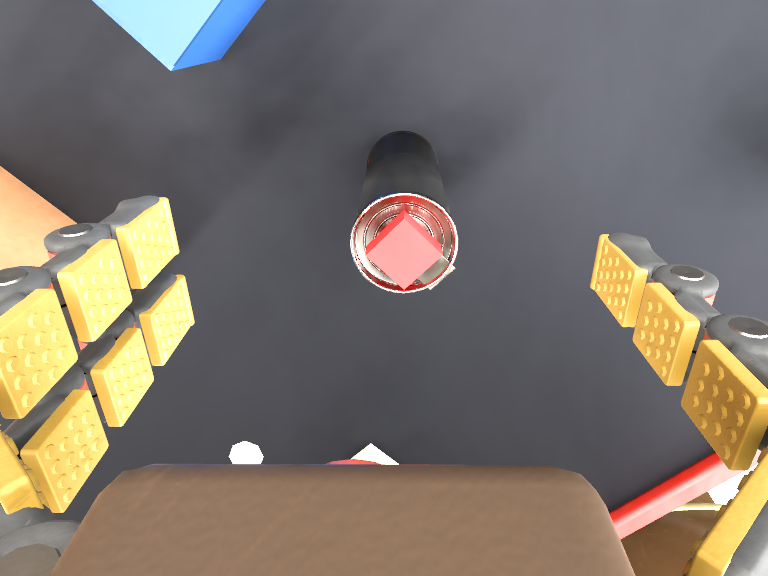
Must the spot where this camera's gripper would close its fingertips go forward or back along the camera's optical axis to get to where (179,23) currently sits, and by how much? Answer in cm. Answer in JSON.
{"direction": "forward", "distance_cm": 4.5}

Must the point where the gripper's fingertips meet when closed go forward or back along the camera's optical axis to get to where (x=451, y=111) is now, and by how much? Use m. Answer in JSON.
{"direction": "forward", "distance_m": 0.127}

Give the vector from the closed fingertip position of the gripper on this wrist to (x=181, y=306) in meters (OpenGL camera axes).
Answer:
(-0.066, -0.014, -0.001)

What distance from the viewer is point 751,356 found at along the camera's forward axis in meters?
0.11

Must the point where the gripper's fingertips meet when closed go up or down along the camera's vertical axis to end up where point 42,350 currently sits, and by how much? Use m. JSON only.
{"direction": "down", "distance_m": 0.021}

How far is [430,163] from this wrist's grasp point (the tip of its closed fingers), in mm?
104

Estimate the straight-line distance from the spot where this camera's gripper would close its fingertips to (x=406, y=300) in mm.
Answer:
183

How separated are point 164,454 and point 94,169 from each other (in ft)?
0.74

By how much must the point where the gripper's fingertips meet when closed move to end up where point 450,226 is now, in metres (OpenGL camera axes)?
(0.025, 0.015, -0.035)

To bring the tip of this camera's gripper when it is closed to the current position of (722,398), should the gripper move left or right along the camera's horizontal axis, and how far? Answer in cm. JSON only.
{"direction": "right", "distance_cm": 6.5}

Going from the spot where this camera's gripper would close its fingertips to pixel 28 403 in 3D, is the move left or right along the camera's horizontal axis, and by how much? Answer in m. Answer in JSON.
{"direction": "left", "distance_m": 0.068}

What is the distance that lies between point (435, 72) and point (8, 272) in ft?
0.77

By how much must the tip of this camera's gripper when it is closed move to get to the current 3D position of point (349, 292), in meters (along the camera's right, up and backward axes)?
(-0.023, -0.011, -0.180)

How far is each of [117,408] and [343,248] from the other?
0.700ft

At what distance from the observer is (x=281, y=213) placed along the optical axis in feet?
1.07

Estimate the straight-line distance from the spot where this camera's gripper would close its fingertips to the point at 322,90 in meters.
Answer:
0.16

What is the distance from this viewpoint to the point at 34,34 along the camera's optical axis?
0.28 metres

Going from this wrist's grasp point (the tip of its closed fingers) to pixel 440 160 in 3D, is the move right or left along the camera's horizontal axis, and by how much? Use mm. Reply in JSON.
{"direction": "right", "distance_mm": 32}

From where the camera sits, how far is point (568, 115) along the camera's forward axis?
11.62 inches

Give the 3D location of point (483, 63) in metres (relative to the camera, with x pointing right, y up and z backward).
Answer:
(0.053, 0.120, -0.284)
